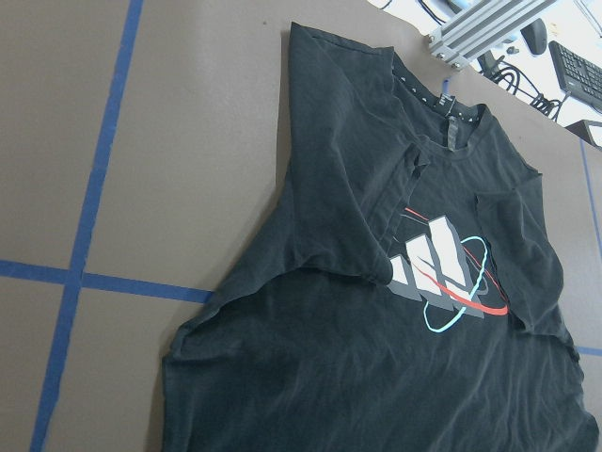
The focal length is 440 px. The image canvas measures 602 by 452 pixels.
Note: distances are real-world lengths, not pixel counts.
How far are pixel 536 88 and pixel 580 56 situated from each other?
374 millimetres

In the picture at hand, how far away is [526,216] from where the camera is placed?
1.988ft

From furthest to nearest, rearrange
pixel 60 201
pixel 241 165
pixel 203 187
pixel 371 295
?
1. pixel 371 295
2. pixel 241 165
3. pixel 203 187
4. pixel 60 201

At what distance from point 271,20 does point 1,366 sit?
0.384 m

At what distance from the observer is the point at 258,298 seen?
352 millimetres

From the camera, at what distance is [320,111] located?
17.30 inches

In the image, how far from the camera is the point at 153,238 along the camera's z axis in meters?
0.323

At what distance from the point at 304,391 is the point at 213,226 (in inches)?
5.97

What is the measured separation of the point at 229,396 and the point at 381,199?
25.3 cm

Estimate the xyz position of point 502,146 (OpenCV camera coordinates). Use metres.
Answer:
(0.293, -0.120, 0.637)

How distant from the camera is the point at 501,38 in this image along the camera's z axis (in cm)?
56.5

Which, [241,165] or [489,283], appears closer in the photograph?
[241,165]

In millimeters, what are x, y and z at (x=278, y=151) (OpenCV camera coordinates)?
(-21, -73, 413)

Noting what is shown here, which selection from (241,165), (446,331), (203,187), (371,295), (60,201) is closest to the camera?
(60,201)

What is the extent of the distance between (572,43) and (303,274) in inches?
50.09

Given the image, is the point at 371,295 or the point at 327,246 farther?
the point at 371,295

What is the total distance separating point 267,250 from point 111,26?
0.218 m

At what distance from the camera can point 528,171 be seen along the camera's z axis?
0.666 metres

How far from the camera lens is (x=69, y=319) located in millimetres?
279

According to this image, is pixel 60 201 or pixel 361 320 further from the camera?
pixel 361 320

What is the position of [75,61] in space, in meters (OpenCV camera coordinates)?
(-0.168, -0.124, 0.325)

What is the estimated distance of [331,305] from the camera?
15.42 inches

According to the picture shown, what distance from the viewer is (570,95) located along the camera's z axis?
44.09 inches
